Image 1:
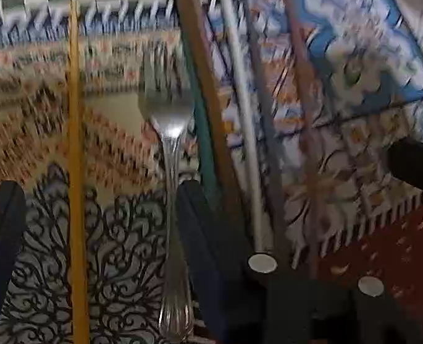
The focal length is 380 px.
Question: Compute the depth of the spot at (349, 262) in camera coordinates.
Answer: 21.6 centimetres

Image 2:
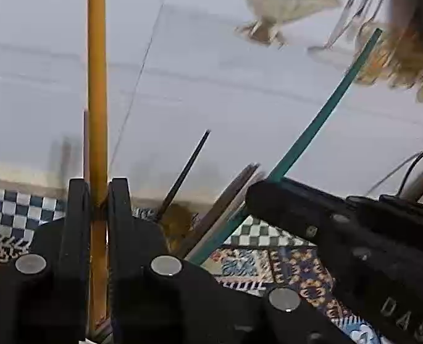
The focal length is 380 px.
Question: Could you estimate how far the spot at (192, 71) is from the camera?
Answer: 33.9 centimetres

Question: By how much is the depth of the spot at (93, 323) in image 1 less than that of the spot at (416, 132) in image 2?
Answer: 34.8 centimetres

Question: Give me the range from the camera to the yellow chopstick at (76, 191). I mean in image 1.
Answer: 17.3 centimetres

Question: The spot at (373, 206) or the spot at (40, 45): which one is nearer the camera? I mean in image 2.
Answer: the spot at (373, 206)

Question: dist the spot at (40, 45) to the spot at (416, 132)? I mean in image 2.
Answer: 51.4 centimetres

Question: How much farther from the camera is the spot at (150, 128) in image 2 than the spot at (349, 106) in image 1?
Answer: 13.3 centimetres

